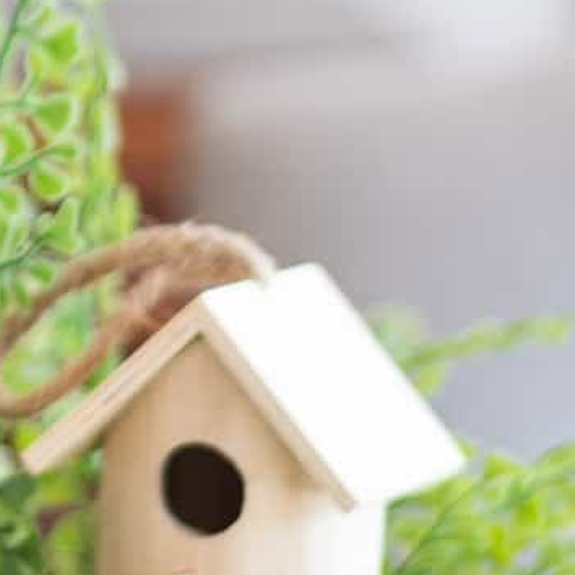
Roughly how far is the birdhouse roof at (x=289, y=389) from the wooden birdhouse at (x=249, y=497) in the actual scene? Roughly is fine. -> ~3 cm.
